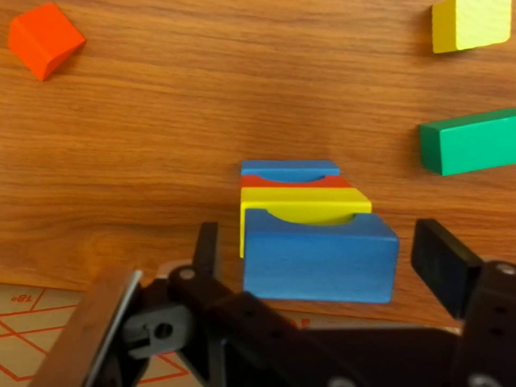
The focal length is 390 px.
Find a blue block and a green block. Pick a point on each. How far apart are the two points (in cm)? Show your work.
Blue block: at (308, 262), depth ≈ 15.5 cm
Green block: at (495, 138), depth ≈ 23.1 cm
Offset across the image ≈ 13.4 cm
Depth offset = 23.1 - 15.5 = 7.6 cm
Distance = √(offset across the image² + depth offset²) = √(13.4² + 7.6²) = 15.4 cm
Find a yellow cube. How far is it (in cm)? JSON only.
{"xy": [471, 22], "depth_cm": 21.2}
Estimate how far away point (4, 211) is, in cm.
27.8
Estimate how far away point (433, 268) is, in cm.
14.6
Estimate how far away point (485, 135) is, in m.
0.23
